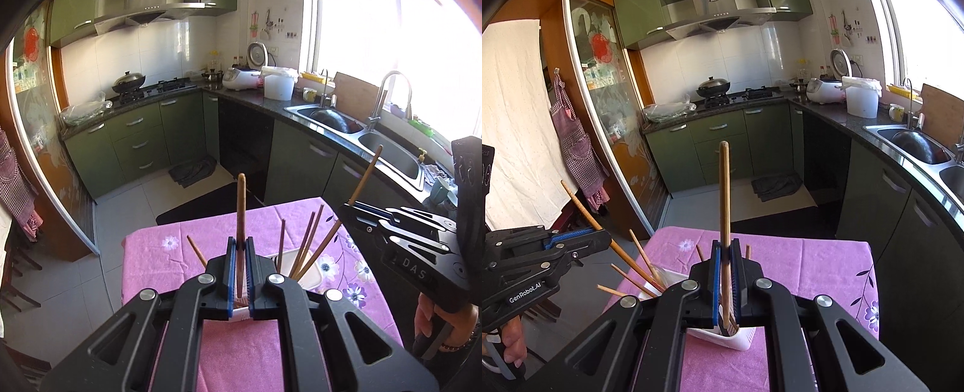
I want to know how far the white holder near (739, 339) is from the camera.
[A] 40.1cm [B] 27.1cm [C] 18.3cm [D] 59.4cm
[C]
What depth would a depth sensor at the camera report for pixel (581, 299)?
[A] 115.3cm [B] 224.5cm [C] 437.2cm
[A]
Could you estimate how far pixel (800, 248) is from the camera?
[A] 27.3cm [B] 41.1cm
[B]
Find the distance between pixel (701, 120) and pixel (581, 299).
[A] 387.4cm [B] 185.1cm
[B]
Say the depth of pixel (839, 198).
[A] 97.8cm [B] 22.2cm [C] 36.4cm [D] 59.7cm
[A]
Of pixel (583, 165) and pixel (701, 120), which one is farther from the camera?
[A] pixel (701, 120) [B] pixel (583, 165)
[A]
Does the gap between the lens and pixel (776, 159) exceed 300cm?
[A] No [B] Yes
[A]
